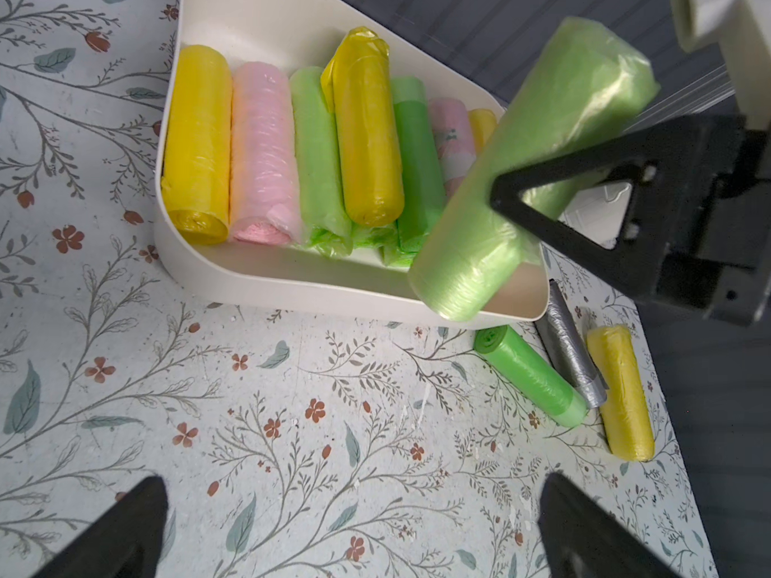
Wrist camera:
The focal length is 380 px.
If this picture were rotated 90 degrees clockwise, which of the pink roll at x=266, y=217 or the green roll at x=502, y=347 would be further left?
A) the pink roll
B) the green roll
-> B
If this photo were rotated a quarter turn clockwise, which part would the green roll at x=502, y=347 end up in, bottom or top?
A) top
B) bottom
-> B
Reading this image like a line of English text, which would you reach first, the green roll at x=502, y=347 or the pink roll at x=266, y=217?
A) the pink roll
B) the green roll
-> A
Does the pink roll at x=266, y=217 fail to be nearer the lens than the green roll at x=502, y=347?
A) yes
B) no
-> B
With only the camera's flash as light, would the boxed yellow roll at x=199, y=111 receive less flash light than the green roll at x=502, y=347?
A) yes
B) no
-> B
